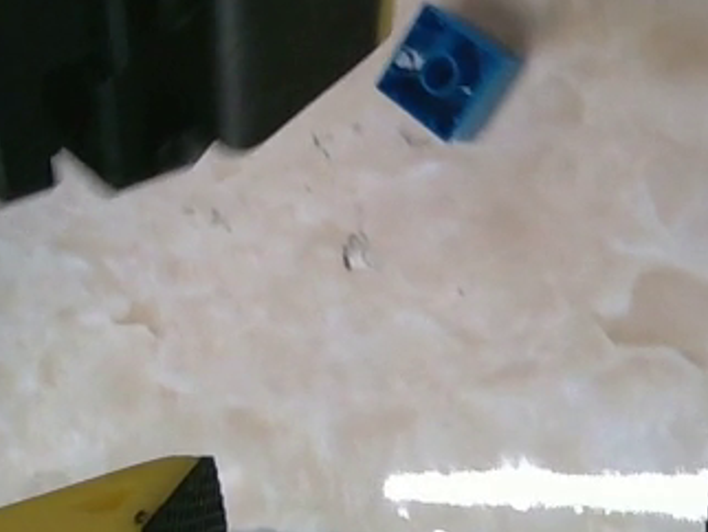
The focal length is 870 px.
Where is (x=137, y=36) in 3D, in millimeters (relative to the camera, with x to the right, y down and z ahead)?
(-34, -37, 139)

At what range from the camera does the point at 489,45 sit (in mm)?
247

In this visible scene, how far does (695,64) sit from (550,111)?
0.047 m

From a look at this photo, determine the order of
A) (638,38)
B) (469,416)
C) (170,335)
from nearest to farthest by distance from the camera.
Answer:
(638,38) < (469,416) < (170,335)

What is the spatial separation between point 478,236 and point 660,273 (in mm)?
61

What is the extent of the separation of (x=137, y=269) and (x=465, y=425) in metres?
0.154

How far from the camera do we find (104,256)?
37.7cm

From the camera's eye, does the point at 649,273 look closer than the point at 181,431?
Yes

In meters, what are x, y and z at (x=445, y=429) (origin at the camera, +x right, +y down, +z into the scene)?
(0.032, 0.055, 0.300)

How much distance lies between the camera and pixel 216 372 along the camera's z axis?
352 mm

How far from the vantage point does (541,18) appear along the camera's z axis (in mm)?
261

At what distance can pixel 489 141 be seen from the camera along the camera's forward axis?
0.277 m

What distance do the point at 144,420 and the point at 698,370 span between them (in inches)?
8.94

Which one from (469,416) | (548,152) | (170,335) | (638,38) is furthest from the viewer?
(170,335)

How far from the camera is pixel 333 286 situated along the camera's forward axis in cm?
31.7

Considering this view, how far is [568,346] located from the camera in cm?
27.2

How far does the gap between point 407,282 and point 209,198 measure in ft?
0.298

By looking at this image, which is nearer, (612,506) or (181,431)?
(612,506)

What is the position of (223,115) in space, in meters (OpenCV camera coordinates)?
(-0.022, -0.026, 0.151)

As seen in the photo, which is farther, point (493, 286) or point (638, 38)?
point (493, 286)

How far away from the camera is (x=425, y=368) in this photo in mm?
301

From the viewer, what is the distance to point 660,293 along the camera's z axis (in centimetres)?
25.3

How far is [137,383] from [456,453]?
0.146 meters
